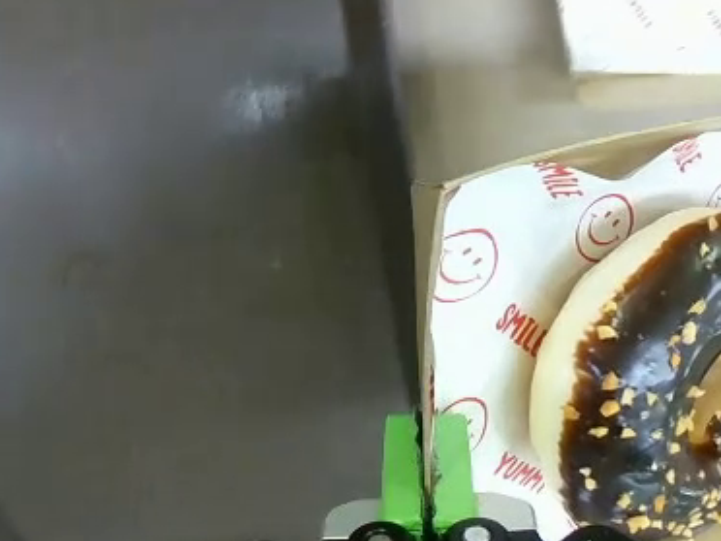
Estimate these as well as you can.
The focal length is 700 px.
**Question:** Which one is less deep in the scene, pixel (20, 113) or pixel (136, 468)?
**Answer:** pixel (20, 113)

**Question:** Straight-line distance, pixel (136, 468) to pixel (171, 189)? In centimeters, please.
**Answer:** 14.9

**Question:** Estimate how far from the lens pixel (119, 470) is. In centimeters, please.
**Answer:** 34.6

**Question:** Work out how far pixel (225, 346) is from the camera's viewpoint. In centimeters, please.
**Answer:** 32.7

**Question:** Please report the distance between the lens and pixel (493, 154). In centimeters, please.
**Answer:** 31.3

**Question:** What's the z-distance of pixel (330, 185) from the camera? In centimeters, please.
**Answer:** 30.6

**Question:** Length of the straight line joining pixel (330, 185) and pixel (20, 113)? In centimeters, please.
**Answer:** 14.7

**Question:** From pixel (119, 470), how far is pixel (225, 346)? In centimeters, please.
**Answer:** 9.6

